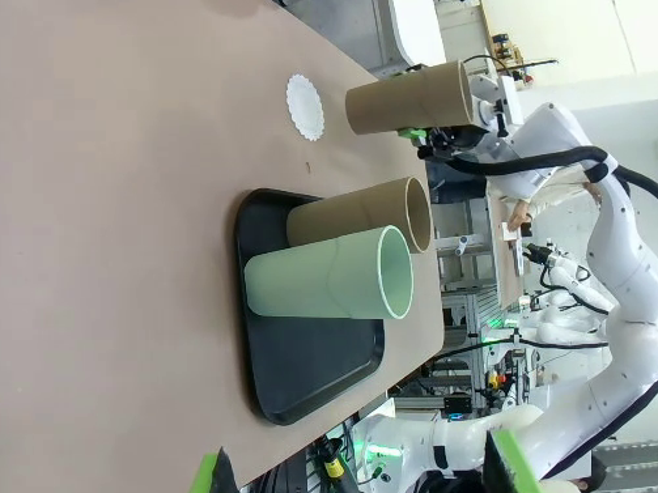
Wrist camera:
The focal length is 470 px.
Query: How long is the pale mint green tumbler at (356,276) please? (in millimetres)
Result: It measures roughly 170 mm.
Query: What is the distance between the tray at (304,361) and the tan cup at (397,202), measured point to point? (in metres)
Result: They're about 0.227 m apart.
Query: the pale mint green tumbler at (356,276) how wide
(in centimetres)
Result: About 7.3 cm.
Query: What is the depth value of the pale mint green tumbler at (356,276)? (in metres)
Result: The depth is 0.407 m.
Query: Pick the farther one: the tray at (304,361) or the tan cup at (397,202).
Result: The tray is the more distant one.
